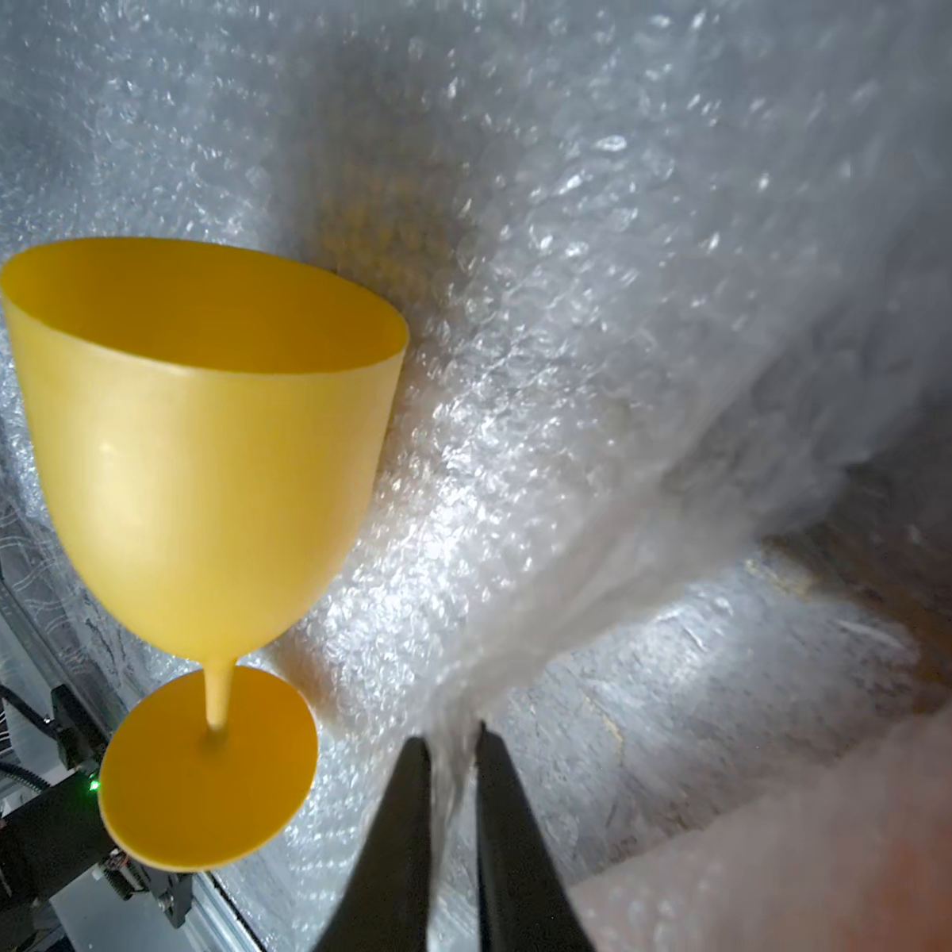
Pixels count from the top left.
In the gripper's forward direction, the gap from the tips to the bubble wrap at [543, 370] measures 6cm.
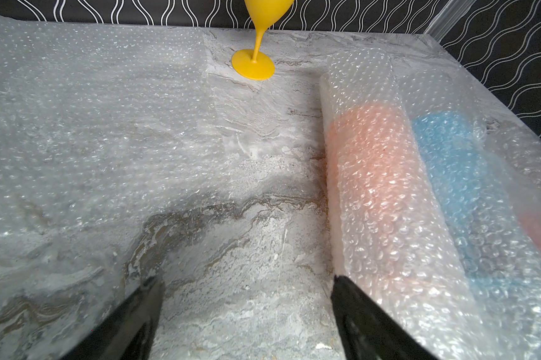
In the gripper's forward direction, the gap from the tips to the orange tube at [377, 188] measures 11cm.
